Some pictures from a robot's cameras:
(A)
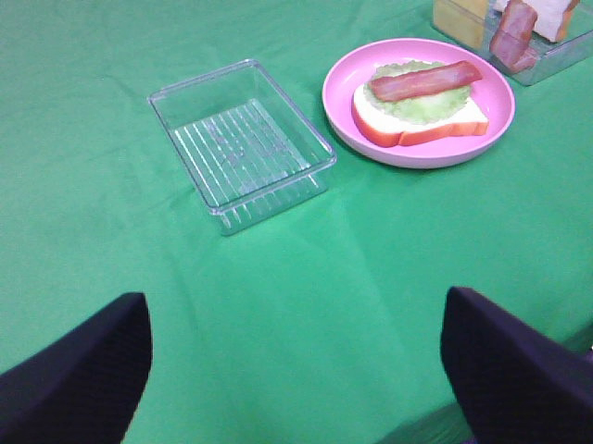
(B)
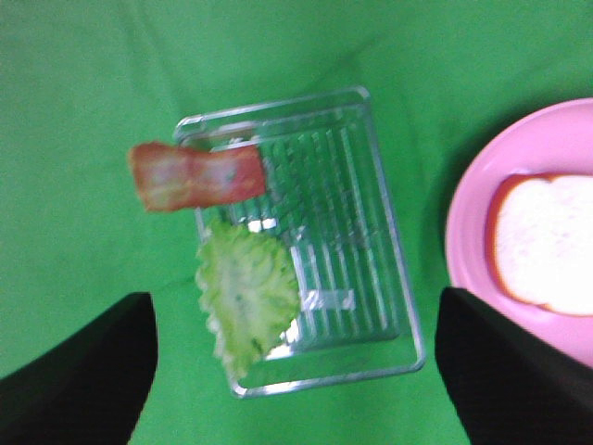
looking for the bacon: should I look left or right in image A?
right
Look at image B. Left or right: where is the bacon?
left
